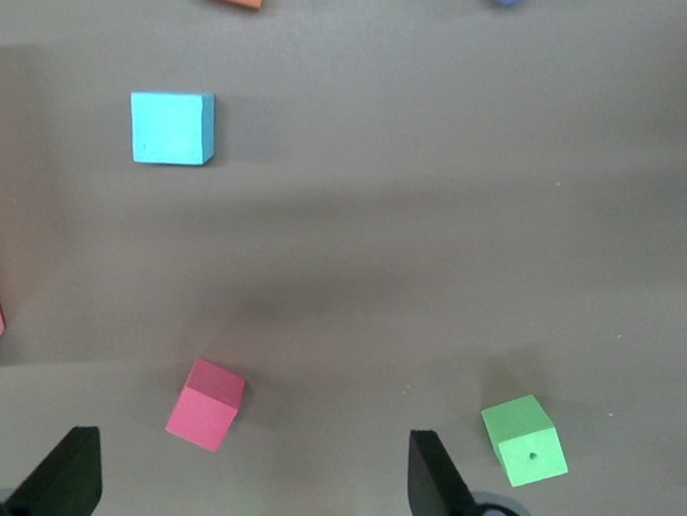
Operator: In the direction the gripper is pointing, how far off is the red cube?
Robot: 35.3 cm
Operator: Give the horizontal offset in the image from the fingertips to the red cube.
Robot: left 7.6 cm
